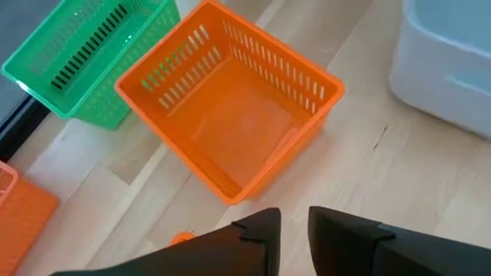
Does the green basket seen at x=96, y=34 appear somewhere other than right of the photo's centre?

yes

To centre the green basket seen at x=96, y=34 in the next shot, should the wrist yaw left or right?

left

